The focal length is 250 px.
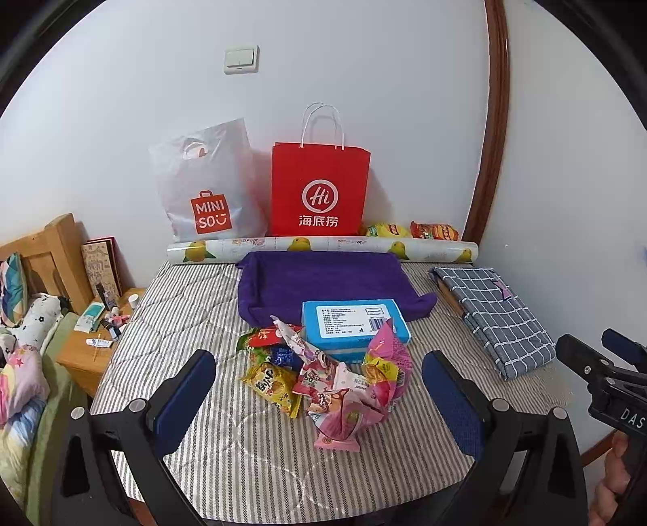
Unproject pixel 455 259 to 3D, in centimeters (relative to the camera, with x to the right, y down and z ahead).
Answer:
(40.1, -6.5, 65.6)

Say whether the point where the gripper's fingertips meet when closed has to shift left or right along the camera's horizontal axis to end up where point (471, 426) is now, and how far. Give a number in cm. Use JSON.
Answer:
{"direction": "right", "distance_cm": 5.1}

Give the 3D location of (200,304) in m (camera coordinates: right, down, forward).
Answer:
(-0.236, 0.047, 0.453)

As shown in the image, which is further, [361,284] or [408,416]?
[361,284]

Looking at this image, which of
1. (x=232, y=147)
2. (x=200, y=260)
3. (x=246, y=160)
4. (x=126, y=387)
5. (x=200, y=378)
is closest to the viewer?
(x=200, y=378)

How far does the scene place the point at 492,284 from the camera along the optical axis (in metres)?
0.544

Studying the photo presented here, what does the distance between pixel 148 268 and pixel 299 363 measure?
2.301ft

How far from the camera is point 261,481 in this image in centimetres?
21.0

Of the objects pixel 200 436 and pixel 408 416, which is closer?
pixel 200 436

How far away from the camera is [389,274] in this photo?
0.563 metres

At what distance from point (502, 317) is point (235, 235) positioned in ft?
2.123

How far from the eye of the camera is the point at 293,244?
1.861ft

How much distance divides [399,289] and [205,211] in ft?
1.549

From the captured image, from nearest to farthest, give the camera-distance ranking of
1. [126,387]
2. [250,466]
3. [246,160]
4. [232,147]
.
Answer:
[250,466], [126,387], [232,147], [246,160]

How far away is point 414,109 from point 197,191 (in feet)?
2.069

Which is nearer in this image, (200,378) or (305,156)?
(200,378)

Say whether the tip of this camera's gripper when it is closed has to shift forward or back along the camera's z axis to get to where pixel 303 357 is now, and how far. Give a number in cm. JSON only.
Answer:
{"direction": "forward", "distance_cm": 16.6}

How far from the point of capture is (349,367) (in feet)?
1.191

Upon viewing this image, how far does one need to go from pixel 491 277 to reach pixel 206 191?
750 millimetres

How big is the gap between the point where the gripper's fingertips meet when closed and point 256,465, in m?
0.219

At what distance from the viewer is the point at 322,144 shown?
600 mm

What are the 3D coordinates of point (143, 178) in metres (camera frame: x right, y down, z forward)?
(-0.518, -0.301, 0.550)

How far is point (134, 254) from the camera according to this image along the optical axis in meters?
0.675

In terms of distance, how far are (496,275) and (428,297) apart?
1.041ft

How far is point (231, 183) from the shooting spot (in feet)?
1.596

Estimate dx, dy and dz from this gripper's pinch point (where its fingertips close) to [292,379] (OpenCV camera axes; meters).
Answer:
(-0.036, 0.093, 0.174)

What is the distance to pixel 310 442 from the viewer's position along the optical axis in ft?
0.853
